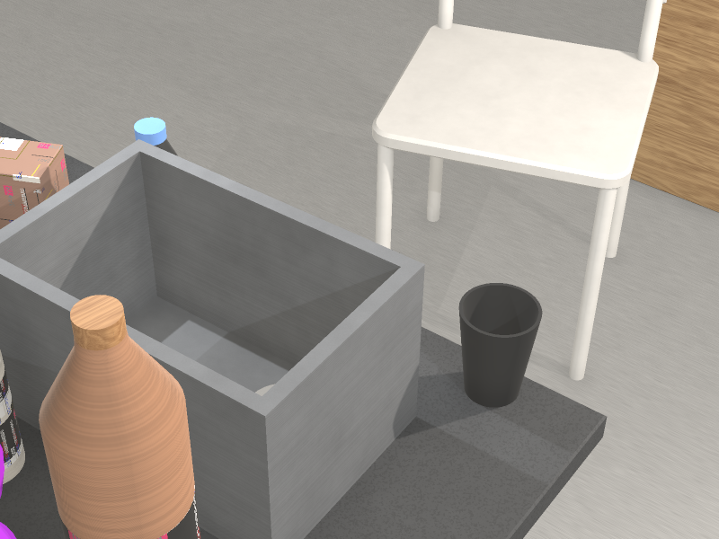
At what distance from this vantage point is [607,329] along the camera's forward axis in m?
2.378

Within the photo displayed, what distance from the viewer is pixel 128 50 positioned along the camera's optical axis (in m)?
3.188

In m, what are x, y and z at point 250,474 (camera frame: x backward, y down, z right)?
(-0.883, 0.147, -0.078)

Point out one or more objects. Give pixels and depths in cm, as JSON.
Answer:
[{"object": "bottle", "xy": [118, 436], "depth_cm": 71.2}]

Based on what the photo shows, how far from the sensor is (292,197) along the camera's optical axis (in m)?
2.700

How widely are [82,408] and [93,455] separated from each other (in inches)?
1.14

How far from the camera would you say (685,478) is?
208.9 cm

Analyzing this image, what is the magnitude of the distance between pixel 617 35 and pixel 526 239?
94.9 centimetres

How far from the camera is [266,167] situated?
2787mm

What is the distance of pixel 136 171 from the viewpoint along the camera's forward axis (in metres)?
1.081

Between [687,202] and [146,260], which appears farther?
[687,202]

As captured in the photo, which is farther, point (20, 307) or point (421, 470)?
point (421, 470)

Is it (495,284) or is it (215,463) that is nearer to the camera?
(215,463)

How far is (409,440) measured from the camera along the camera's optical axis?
1.045 metres

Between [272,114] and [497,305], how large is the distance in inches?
77.06

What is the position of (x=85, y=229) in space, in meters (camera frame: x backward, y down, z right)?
(-1.054, -0.034, -0.234)

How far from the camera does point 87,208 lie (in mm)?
1045

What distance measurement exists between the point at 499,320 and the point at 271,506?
293 millimetres
